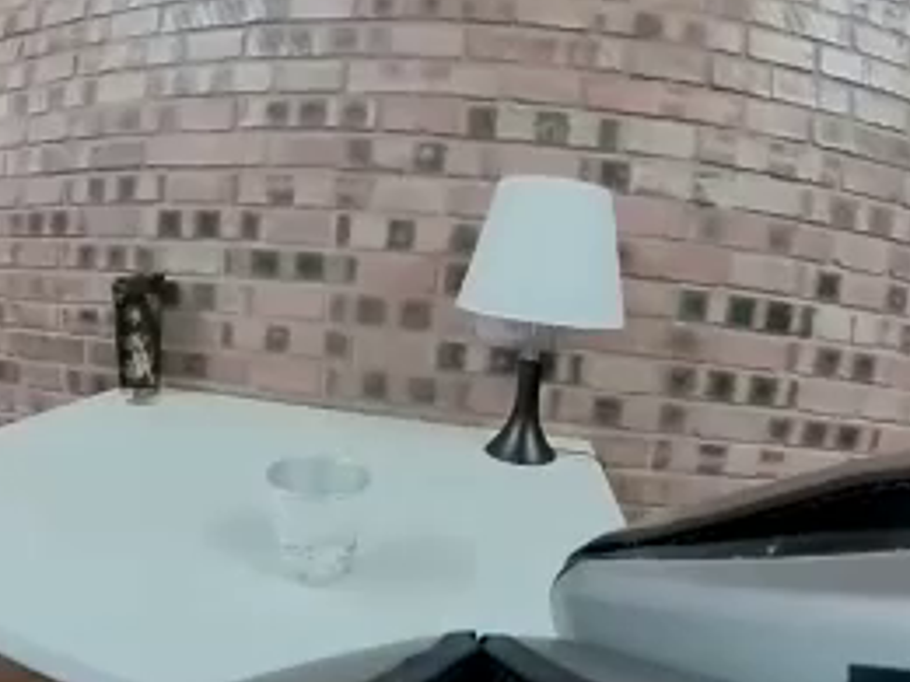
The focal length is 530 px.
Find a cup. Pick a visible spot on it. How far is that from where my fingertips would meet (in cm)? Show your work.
Where the fingertips would meet: pixel (512, 627), depth ≈ 11.0 cm
Cup: pixel (316, 487), depth ≈ 38.8 cm
Ahead = object depth - fingertip depth = 38.8 - 11.0 = 27.8 cm
Right of the fingertips ≈ -12.9 cm
Down from the fingertips ≈ 2.5 cm
Straight-line distance = √(ahead² + right² + down²) = √(27.8² + (-12.9)² + 2.5²) = 30.7 cm
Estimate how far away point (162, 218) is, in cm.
82.3
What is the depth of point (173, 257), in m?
0.834
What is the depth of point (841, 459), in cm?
81.8
